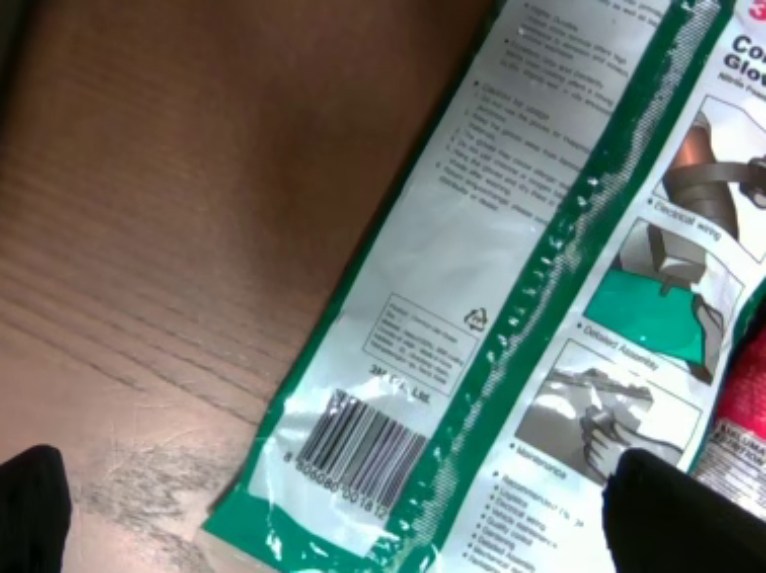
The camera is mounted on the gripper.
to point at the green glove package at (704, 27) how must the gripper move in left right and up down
right 0.128 meters, up 0.045 meters
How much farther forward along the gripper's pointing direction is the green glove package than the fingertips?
0.163 meters
